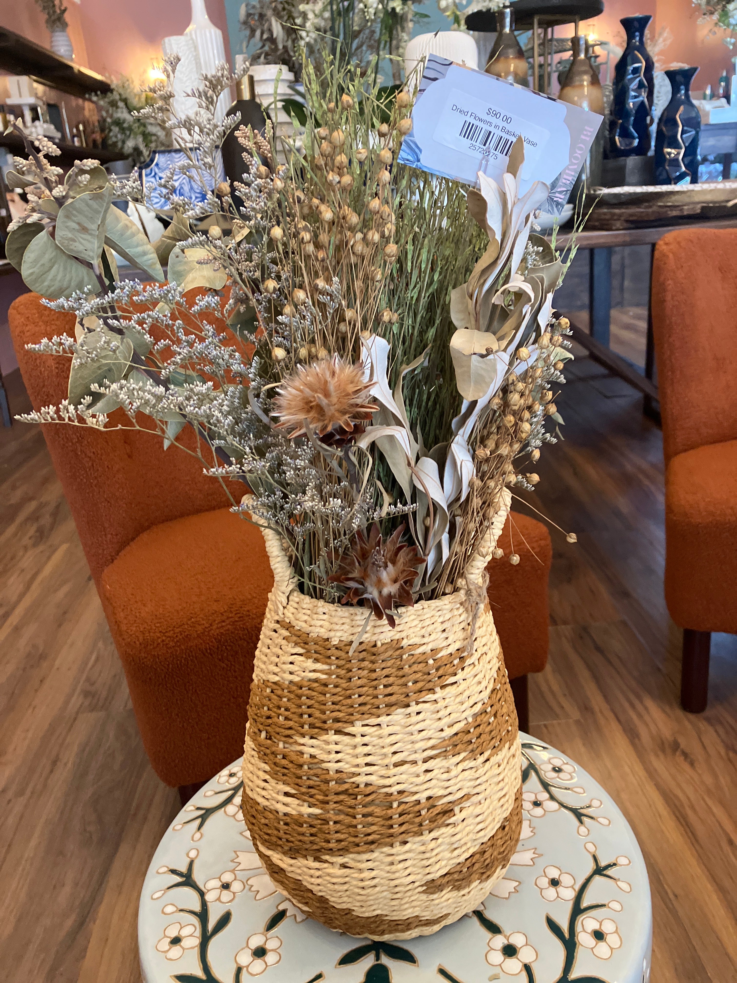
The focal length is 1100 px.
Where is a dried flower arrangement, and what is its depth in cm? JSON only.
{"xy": [318, 333], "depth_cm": 81.9}
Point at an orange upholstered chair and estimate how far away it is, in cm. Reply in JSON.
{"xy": [201, 573], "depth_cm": 142.9}
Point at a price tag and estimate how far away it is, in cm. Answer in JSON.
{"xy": [486, 131], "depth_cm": 81.7}
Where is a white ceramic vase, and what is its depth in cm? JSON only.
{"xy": [184, 72], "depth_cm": 205.6}
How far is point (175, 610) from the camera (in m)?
1.366
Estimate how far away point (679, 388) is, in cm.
169.1
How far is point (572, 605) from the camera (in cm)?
214.4
